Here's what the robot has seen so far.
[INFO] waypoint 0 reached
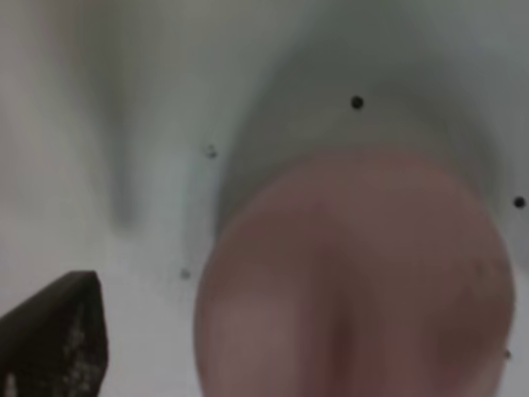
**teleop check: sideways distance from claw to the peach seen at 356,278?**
right 0.5 centimetres

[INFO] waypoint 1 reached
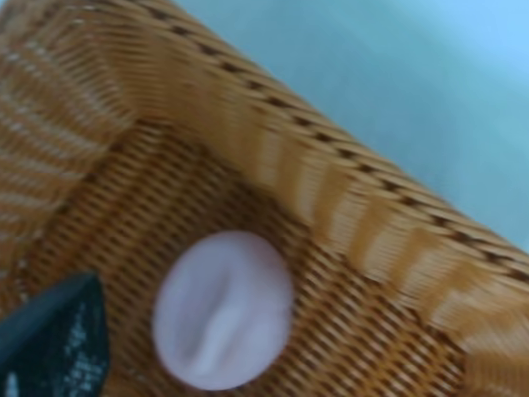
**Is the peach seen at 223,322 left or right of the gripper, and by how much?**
left 4.1 centimetres

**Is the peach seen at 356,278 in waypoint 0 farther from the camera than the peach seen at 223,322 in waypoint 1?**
no

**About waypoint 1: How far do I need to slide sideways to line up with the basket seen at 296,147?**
left 0.7 centimetres

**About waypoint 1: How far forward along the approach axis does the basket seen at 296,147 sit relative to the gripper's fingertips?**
13.1 centimetres

